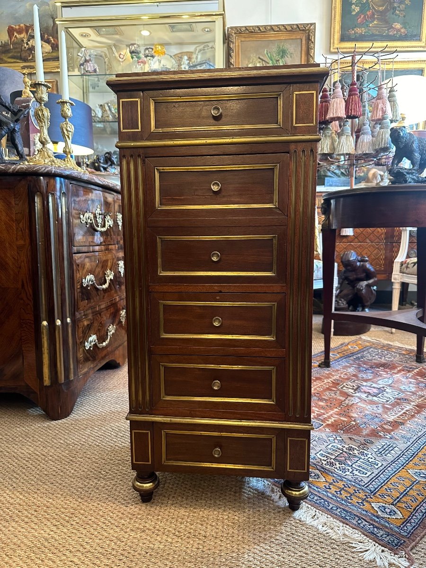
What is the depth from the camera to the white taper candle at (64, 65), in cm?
171.9
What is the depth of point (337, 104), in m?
2.50
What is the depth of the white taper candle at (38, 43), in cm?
157.3
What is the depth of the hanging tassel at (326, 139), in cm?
261.5
